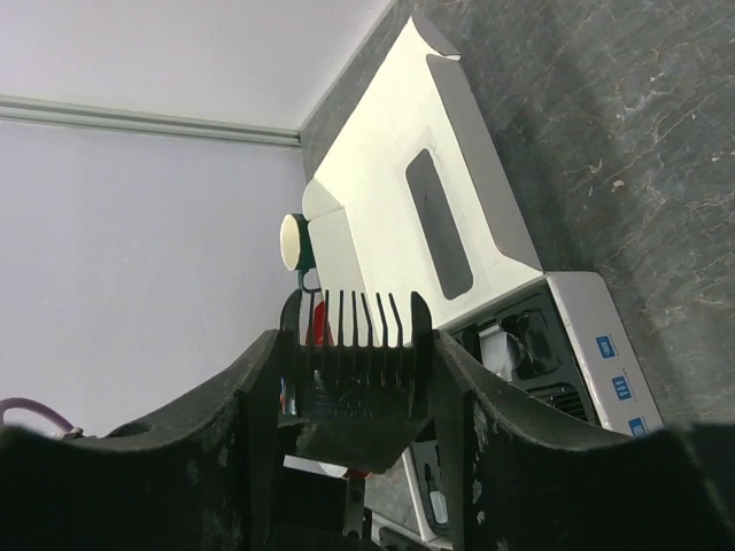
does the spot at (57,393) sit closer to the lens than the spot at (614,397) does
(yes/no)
No.

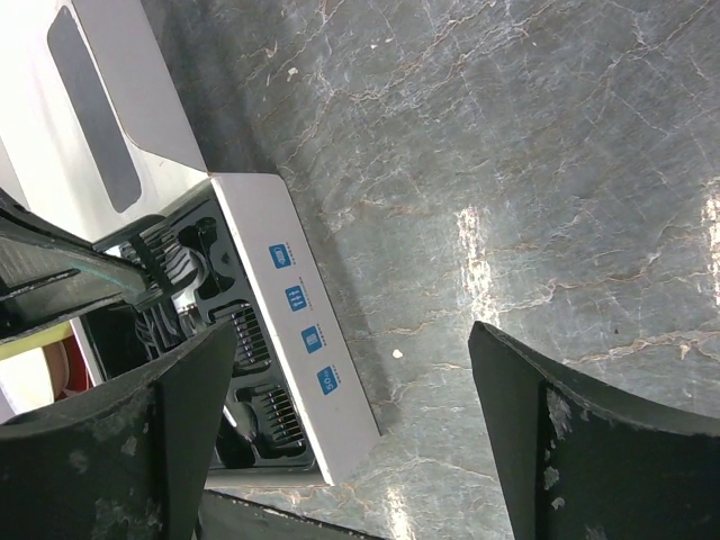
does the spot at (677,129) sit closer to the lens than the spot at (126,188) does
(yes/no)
Yes.

